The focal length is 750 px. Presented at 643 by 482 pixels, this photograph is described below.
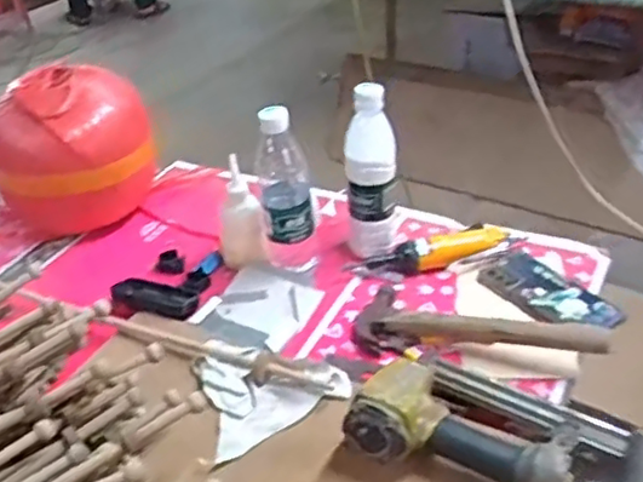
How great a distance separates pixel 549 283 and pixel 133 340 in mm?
477

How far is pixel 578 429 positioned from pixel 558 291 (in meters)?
0.20

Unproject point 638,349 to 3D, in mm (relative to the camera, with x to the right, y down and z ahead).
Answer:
(547, 187, 1307)

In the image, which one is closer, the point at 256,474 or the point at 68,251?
the point at 256,474

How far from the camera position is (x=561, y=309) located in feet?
2.69

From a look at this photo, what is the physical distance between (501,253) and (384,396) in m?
0.32

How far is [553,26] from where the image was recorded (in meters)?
1.93

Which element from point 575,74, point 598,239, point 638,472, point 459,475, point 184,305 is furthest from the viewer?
point 575,74

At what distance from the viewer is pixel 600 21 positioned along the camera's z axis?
1.82 metres

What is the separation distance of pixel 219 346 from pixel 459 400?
0.850ft

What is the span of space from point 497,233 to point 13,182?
0.62 metres

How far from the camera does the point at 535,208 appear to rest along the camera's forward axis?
183.8cm

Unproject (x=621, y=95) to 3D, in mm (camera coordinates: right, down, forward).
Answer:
(692, -336, 1745)

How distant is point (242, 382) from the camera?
76.7 cm

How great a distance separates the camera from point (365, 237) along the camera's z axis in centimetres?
95.6

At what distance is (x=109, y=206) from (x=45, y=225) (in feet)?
0.31

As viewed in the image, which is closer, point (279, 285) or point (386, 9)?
point (279, 285)

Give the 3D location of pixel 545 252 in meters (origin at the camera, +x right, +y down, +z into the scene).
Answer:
(0.268, 0.014, 0.903)

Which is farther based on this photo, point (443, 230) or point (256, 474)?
point (443, 230)

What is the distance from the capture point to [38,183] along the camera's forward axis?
0.96 m

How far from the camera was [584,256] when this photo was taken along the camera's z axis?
0.89 metres

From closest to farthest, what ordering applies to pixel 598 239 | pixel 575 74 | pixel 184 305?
pixel 184 305 < pixel 598 239 < pixel 575 74

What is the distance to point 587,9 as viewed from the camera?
178.4 cm
